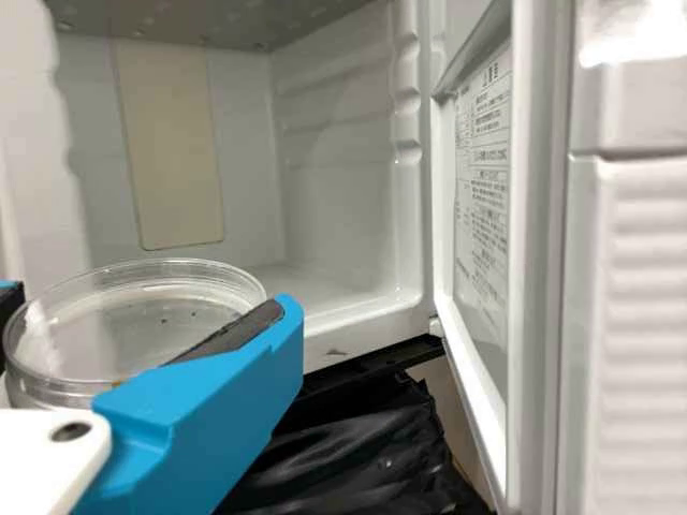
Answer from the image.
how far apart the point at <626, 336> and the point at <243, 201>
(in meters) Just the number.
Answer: 0.548
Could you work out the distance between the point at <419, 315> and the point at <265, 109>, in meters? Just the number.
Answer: 0.339
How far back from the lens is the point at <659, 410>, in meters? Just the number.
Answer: 0.115
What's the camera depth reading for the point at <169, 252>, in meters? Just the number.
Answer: 0.577
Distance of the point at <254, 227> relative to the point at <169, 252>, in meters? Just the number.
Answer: 0.112
